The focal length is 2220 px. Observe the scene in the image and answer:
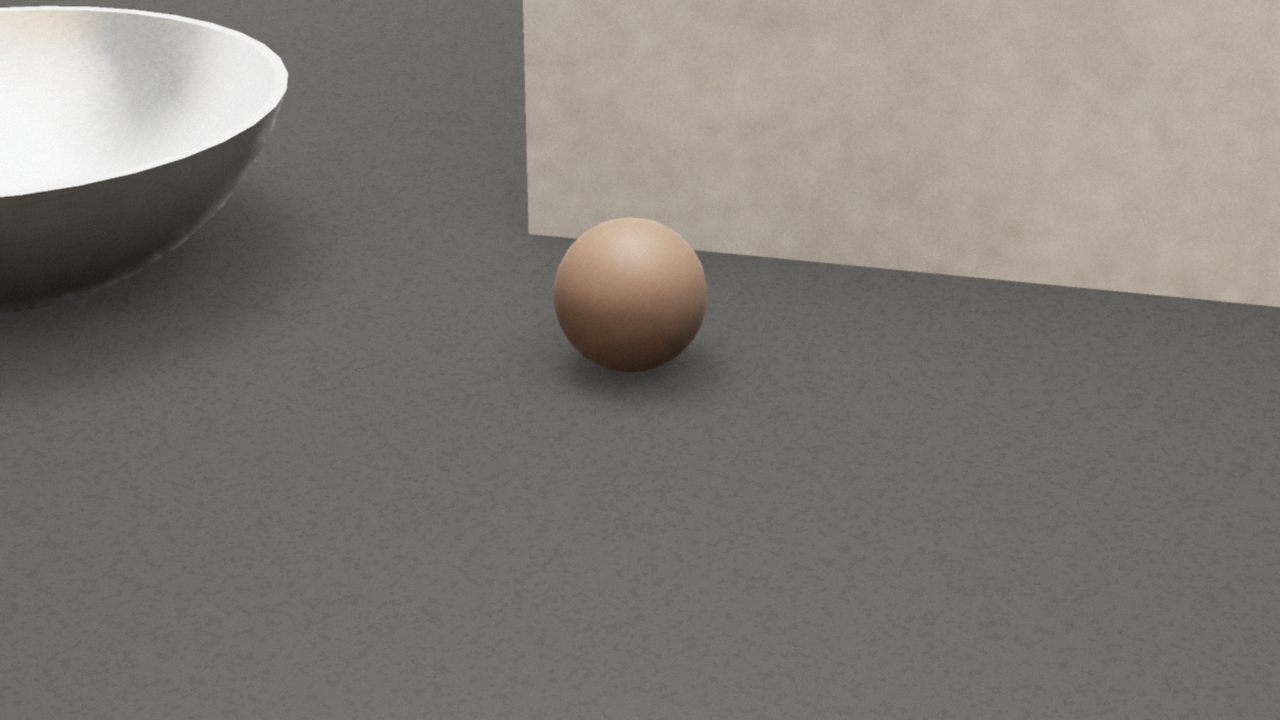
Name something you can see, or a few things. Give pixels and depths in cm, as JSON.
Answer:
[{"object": "ball", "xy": [630, 294], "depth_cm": 51.0}]

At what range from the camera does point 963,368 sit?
0.53 metres

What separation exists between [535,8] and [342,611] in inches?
8.20

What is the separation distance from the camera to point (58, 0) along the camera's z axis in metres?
0.82

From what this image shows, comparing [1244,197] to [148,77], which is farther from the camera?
[148,77]

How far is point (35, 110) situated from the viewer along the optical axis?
2.106 ft

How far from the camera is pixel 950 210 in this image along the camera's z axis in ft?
1.90

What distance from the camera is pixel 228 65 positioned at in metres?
0.62

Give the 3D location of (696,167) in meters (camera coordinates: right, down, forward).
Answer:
(0.015, -0.051, 0.592)

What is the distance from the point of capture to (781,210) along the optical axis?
1.938ft

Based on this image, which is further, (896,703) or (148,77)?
(148,77)

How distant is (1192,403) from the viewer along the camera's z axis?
517 millimetres

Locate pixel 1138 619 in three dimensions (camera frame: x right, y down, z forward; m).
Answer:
(0.097, 0.050, 0.432)

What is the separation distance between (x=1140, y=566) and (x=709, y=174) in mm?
188

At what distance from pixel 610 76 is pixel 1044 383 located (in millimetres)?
145

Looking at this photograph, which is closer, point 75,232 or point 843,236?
point 75,232

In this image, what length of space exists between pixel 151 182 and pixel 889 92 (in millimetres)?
187

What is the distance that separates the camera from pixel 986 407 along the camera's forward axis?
515 mm
